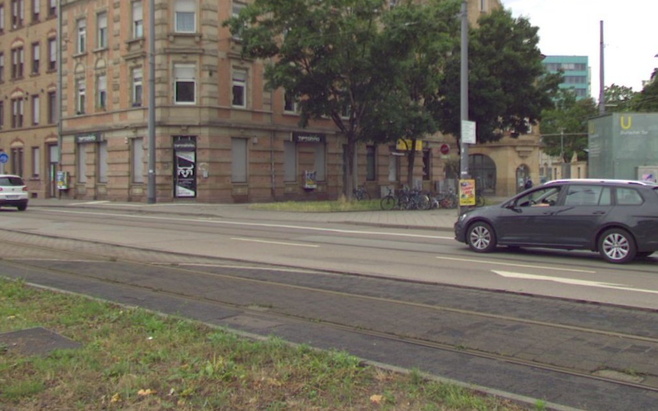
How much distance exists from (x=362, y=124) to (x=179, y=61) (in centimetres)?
995

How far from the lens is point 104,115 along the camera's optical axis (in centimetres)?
3664

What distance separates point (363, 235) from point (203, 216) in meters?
10.4

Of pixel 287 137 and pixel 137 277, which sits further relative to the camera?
pixel 287 137

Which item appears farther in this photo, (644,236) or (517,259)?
(517,259)

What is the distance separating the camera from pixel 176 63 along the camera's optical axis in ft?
109

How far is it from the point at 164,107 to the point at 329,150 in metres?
11.4

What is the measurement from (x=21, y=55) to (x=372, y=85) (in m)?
27.3

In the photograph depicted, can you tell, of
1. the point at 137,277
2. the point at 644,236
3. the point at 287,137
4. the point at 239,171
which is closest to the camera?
the point at 137,277

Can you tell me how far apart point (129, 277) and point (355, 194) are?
90.9ft

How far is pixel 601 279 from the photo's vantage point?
32.0 ft

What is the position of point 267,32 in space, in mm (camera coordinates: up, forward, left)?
(7253, 27900, 2649)

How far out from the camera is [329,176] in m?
40.7

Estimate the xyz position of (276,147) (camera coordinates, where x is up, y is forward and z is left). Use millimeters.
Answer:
(3212, 37276, 3023)

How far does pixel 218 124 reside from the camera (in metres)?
33.9

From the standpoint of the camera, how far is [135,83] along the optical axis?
3514cm

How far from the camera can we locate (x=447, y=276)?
32.4 ft

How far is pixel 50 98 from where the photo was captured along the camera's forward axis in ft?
135

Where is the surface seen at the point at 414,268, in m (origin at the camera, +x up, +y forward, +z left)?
(-0.99, 10.76, -1.39)

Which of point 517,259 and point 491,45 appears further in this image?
point 491,45

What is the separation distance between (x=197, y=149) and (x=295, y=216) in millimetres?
9495

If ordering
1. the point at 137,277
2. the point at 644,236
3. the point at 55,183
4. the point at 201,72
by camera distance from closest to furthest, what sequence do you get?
the point at 137,277 → the point at 644,236 → the point at 201,72 → the point at 55,183

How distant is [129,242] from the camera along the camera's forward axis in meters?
15.4
